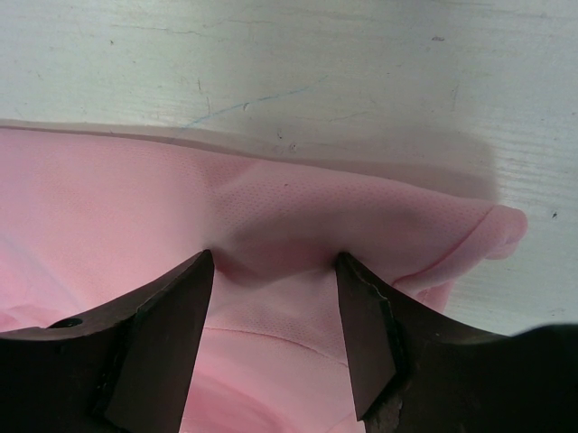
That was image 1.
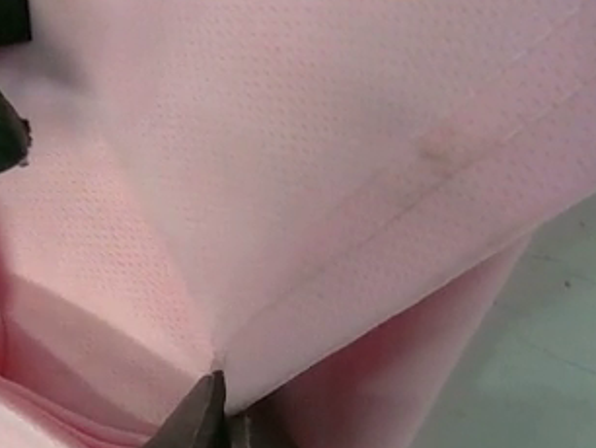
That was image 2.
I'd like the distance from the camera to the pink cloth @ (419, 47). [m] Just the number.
0.102
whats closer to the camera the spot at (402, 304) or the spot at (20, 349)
spot at (402, 304)
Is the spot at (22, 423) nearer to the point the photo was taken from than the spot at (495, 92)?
No
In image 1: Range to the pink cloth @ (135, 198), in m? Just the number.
0.153
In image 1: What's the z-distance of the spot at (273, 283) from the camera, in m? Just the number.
0.151
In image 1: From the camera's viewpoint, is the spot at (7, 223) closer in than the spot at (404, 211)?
No
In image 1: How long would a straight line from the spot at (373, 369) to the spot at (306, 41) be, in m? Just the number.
0.101
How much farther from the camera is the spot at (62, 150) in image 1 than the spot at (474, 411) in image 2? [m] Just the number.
0.030
